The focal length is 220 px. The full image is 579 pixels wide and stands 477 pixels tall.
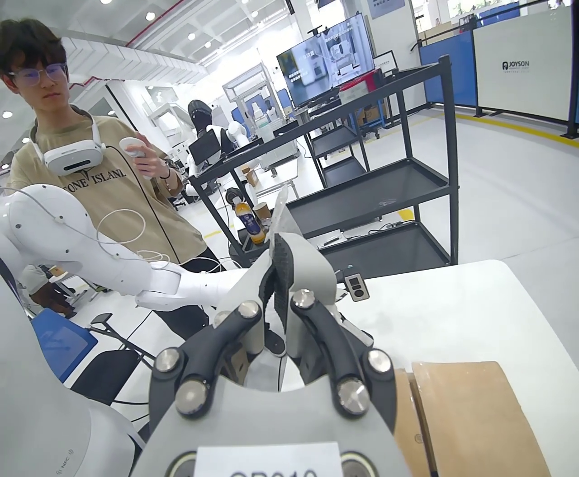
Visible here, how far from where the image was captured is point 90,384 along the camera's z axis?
1.065m

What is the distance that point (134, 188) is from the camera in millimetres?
731

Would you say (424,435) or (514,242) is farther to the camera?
(514,242)

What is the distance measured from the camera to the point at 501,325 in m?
0.435

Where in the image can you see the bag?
(281, 212)

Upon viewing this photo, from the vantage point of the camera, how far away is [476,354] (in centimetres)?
42.0

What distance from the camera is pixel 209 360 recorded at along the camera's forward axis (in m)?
0.067

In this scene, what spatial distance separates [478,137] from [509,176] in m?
0.782

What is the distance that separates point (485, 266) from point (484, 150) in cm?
188.6

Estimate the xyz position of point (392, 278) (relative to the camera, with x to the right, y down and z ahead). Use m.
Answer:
(0.322, 0.106, 0.635)

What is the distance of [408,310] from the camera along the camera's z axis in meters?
0.552

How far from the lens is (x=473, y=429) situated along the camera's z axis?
9.05 inches

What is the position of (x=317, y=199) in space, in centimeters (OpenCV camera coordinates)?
(15.2, -18.6, 94.8)

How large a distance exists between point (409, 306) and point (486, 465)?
37.7 centimetres

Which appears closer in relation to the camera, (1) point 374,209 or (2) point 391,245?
(1) point 374,209

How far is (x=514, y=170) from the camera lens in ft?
4.588

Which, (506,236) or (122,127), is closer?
(122,127)

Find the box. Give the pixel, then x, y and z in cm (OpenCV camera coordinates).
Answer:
[465, 407], at (22.3, 19.8, 24.8)

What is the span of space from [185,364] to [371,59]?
12.046 feet
